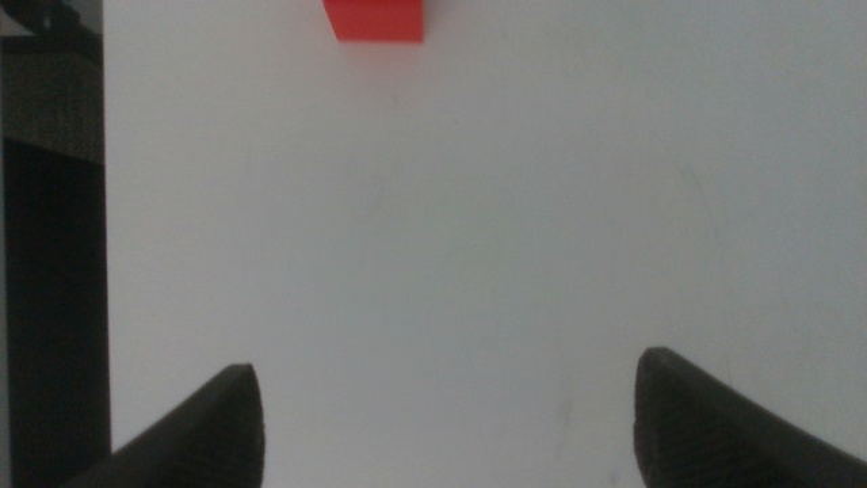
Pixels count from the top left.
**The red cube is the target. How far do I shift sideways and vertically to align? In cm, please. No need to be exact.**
left 4, up 6

